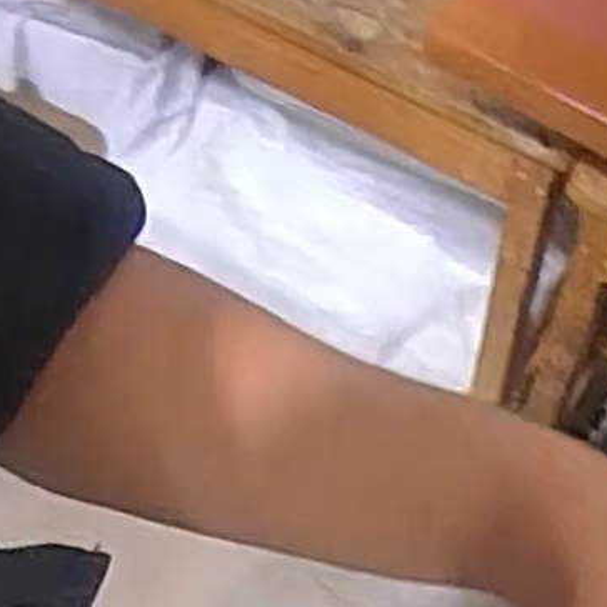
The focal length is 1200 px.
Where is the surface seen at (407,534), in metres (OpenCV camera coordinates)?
(0.033, 0.071, 0.381)

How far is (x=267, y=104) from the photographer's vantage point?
1512 millimetres

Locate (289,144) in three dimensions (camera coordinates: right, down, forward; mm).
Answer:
(-18, -202, 1520)

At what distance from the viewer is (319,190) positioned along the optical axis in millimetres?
1514

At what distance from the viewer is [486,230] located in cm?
142.6

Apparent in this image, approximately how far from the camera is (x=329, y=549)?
0.41 meters

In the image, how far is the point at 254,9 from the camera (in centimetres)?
97.7

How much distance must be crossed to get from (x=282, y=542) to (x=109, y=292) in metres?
0.10

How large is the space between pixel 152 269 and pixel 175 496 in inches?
3.09

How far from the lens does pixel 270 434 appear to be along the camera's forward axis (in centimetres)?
39.5

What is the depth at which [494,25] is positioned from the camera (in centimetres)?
88.1

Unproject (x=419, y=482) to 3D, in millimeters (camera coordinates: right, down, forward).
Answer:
(35, 53, 367)

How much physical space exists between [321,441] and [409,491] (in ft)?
0.11

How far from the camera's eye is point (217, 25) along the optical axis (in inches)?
40.14

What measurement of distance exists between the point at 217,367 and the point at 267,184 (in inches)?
44.87

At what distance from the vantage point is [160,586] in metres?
1.52

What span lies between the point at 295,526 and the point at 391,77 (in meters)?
0.60
